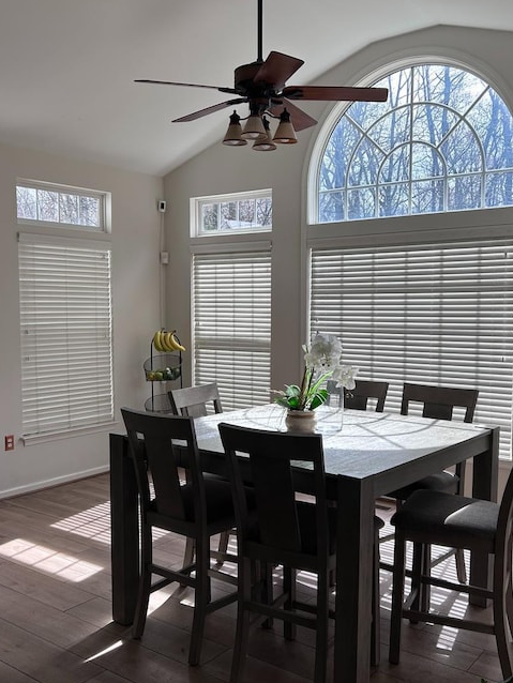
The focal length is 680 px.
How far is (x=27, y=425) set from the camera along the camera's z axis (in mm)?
5272

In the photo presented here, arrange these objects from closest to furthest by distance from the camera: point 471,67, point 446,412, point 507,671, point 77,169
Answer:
1. point 507,671
2. point 446,412
3. point 471,67
4. point 77,169

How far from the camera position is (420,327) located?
490 centimetres

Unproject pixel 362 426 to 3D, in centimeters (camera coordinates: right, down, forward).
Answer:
(55, 44, 348)

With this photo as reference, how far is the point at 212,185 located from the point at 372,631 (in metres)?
4.16

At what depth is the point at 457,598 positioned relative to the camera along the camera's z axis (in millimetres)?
3462

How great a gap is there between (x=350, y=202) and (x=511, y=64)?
144 centimetres

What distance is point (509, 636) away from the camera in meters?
2.98

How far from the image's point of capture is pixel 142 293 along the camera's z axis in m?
6.19

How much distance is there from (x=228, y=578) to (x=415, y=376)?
2.54 m

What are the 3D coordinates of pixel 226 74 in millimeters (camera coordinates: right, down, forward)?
(-219, -1956, 4997)

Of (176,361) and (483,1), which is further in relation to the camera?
(176,361)

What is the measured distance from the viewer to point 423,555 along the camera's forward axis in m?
3.10

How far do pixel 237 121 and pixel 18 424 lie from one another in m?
3.17

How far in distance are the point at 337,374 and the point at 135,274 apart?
3288mm

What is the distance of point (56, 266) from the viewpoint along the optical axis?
5440 mm

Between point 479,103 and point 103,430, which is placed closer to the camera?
point 479,103

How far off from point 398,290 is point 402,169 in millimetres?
886

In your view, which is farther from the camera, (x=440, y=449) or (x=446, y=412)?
(x=446, y=412)

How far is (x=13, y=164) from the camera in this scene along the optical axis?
16.8ft

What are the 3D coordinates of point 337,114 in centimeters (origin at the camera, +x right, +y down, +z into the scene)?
(63, -176, 528)

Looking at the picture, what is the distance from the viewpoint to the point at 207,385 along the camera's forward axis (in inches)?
158

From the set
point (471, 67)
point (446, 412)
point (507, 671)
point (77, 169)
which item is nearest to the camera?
point (507, 671)
